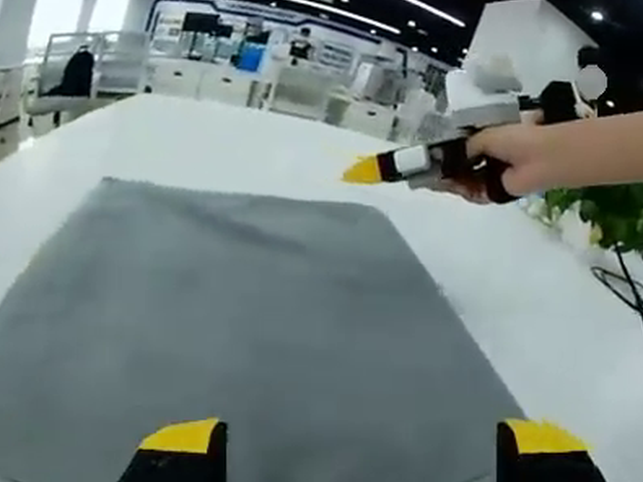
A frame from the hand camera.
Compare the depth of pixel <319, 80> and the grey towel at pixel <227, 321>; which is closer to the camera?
grey towel at pixel <227, 321>

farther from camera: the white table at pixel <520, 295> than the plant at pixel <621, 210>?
nope

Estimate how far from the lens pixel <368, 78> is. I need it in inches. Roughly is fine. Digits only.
136

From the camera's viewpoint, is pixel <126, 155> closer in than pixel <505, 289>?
nope

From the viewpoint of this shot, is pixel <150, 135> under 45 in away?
yep

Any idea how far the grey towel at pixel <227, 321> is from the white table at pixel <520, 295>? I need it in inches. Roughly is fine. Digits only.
14

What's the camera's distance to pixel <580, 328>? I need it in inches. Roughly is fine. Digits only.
14

